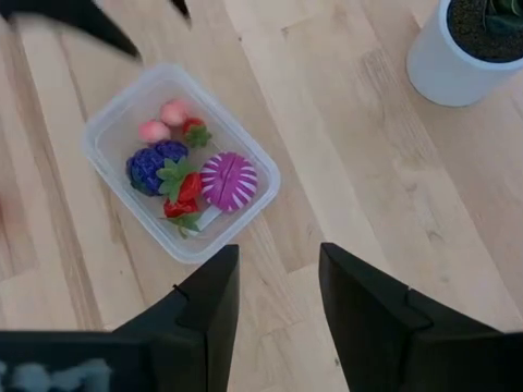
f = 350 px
Operator: To put the white pot near 454,77 at the image centre by turning the camera, should the camera turn right or left?
Robot: Right.
Operator: If arms enter from the left and right edges of the photo and the nearer arm always does the grasp, should the right arm take the white pot near 454,77?
Robot: Yes.
